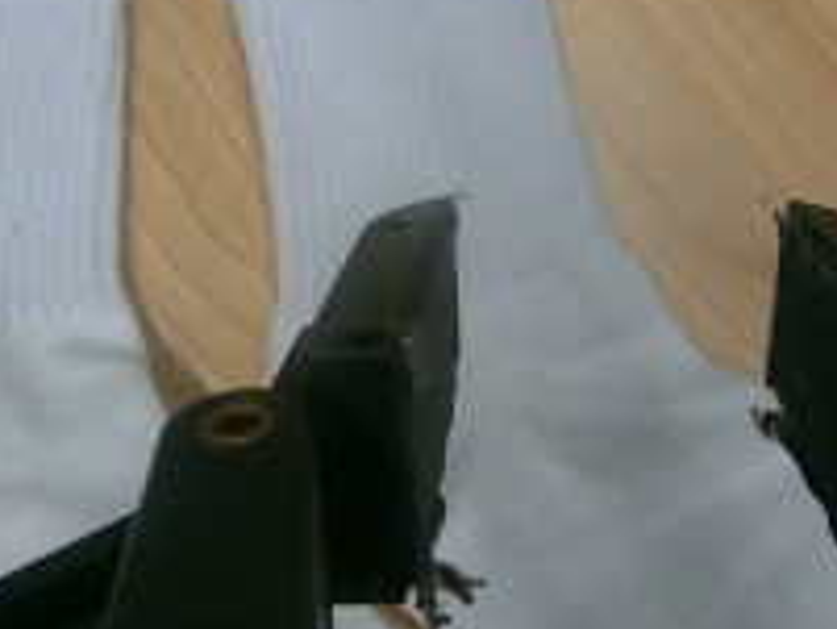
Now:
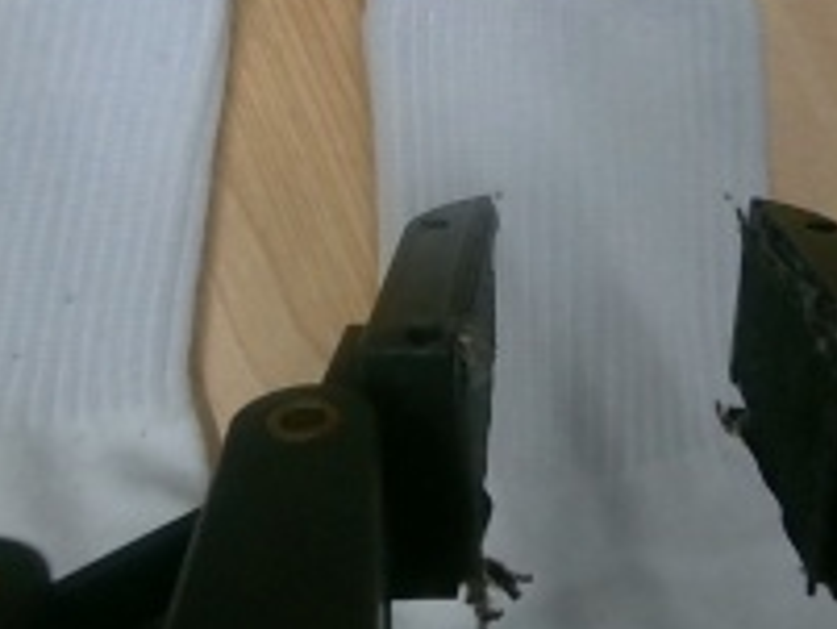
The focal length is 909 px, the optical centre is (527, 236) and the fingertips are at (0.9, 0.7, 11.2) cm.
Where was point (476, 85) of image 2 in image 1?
[326, 29]
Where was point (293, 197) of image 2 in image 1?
[192, 134]
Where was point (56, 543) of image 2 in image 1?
[19, 414]
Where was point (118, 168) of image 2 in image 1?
[45, 125]
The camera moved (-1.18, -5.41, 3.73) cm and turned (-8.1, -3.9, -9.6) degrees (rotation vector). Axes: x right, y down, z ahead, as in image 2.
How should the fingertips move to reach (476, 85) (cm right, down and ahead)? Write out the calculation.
Same point in image 1: (326, 29)
Lens distortion: small
Without the rotation = (326, 29) rotated by (8.1, 3.9, 9.6) degrees = (432, -135)
Parallax in y = -135 - 85 = -220 px
Pixels from centre = -135 - 236 = -371 px
Depth = (focal length · move down - pixels from centre · move ahead) / parallax = (909 · (-5.41) - (-371) · 3.73) / (-220) = (-4917.69 - (-1383.83)) / (-220) = -3533.86 / (-220) = 16.1 cm
Right of the camera = (x - centre x) · depth / focal length = (476 - 527) · 16.1 / 909 = -0.9 cm
Down from the camera = (y - centre y) · depth / focal length = (85 - 236) · 16.1 / 909 = -2.7 cm
Offset = (right, down, depth) - fingertips = (-0.9, -2.7, 16.1) - (0.9, 0.7, 11.2) = (-1.8, -3.4, 4.9) cm
Would closing now pinch that exact spot? no
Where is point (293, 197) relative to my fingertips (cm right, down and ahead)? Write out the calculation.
Same point in image 1: (192, 134)
Lens distortion: small
Without the rotation = (192, 134) rotated by (8.1, 3.9, 9.6) degrees = (284, -45)
Parallax in y = -45 - 197 = -242 px
Pixels from centre = -45 - 236 = -281 px
Depth = (focal length · move down - pixels from centre · move ahead) / parallax = (909 · (-5.41) - (-281) · 3.73) / (-242) = (-4917.69 - (-1048.13)) / (-242) = -3869.56 / (-242) = 16.0 cm
Right of the camera = (x - centre x) · depth / focal length = (293 - 527) · 16.0 / 909 = -4.1 cm
Down from the camera = (y - centre y) · depth / focal length = (197 - 236) · 16.0 / 909 = -0.7 cm
Offset = (right, down, depth) - fingertips = (-4.1, -0.7, 16.0) - (0.9, 0.7, 11.2) = (-5.0, -1.4, 4.8) cm
Would closing now pinch that exact spot? no
